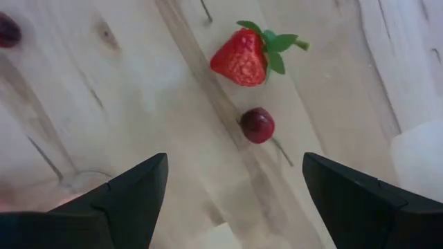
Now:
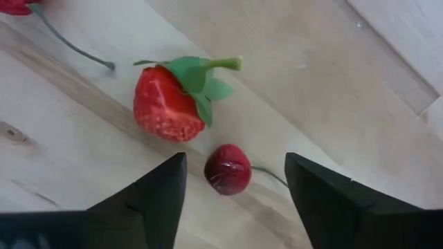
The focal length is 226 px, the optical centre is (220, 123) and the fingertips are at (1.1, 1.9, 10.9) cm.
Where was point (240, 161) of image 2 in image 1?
[270, 119]
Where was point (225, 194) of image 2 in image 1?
[250, 140]
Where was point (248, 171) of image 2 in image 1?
[273, 129]
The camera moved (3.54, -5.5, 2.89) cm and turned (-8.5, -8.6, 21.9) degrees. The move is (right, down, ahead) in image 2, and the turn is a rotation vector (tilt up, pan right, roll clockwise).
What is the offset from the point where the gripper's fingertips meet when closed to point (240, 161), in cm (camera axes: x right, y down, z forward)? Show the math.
Same point in image 1: (270, 119)
Lens distortion: small
With the camera's turn undone = (270, 119) rotated by (8.5, 8.6, -21.9) degrees = (296, 58)
Disparity in y = 58 - 161 = -103 px
Pixels from centre = 58 - 123 = -65 px
Depth = (focal length * move down - pixels from centre * move ahead) / disparity = (226 * (-5.5) - (-65) * 2.89) / (-103) = (-1243 - (-187.85)) / (-103) = -1055.15 / (-103) = 10.2 cm
Right of the camera = (x - centre x) * depth / focal length = (240 - 220) * 10.2 / 226 = 0.9 cm
Down from the camera = (y - centre y) * depth / focal length = (161 - 123) * 10.2 / 226 = 1.7 cm
From the fingertips = (right, down, depth) - fingertips = (0.9, 1.7, 10.2) - (1.1, 1.9, 10.9) = (-0.2, -0.2, -0.7) cm
Would closing now pinch that exact spot? yes
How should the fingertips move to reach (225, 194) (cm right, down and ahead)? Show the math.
Same point in image 1: (250, 140)
Lens distortion: small
With the camera's turn undone = (250, 140) rotated by (8.5, 8.6, -21.9) degrees = (283, 88)
Disparity in y = 88 - 194 = -106 px
Pixels from centre = 88 - 123 = -35 px
Depth = (focal length * move down - pixels from centre * move ahead) / disparity = (226 * (-5.5) - (-35) * 2.89) / (-106) = (-1243 - (-101.15)) / (-106) = -1141.85 / (-106) = 10.8 cm
Right of the camera = (x - centre x) * depth / focal length = (225 - 220) * 10.8 / 226 = 0.2 cm
Down from the camera = (y - centre y) * depth / focal length = (194 - 123) * 10.8 / 226 = 3.4 cm
From the fingertips = (right, down, depth) - fingertips = (0.2, 3.4, 10.8) - (1.1, 1.9, 10.9) = (-0.9, 1.5, -0.1) cm
Would closing now pinch that exact spot? maybe
